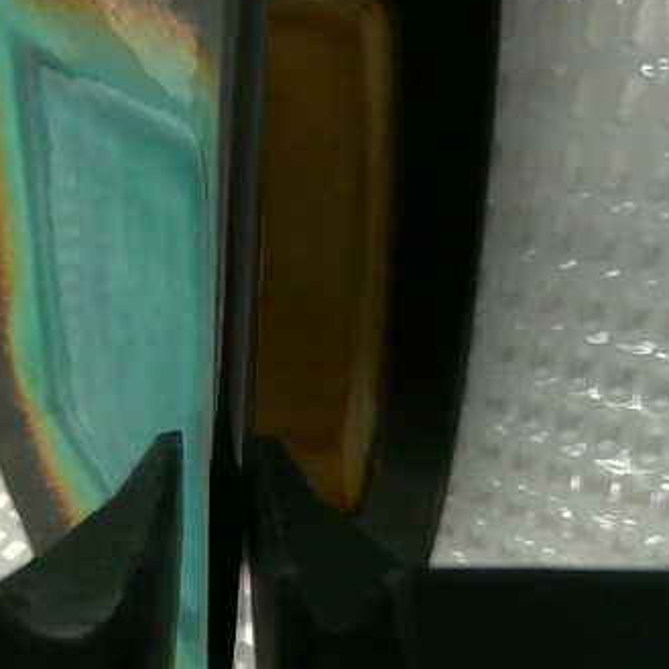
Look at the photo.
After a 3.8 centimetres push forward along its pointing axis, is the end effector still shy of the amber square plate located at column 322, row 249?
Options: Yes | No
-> Yes
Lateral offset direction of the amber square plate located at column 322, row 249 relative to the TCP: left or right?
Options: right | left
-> right
